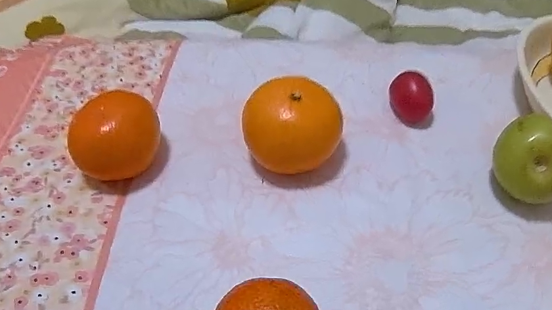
Which of the small red fruit near (409,91) or the green fruit near (533,156) has the larger y coordinate if y increases upward in the image?
=> The small red fruit.
Which side of the small red fruit near (409,91), right or left in the camera view, faces away from the green fruit near (533,156)?
=> Left.
From the camera's view, which side of the green fruit near (533,156) should I push, left or right, to slide it toward the small red fruit near (409,91)?
=> Right.
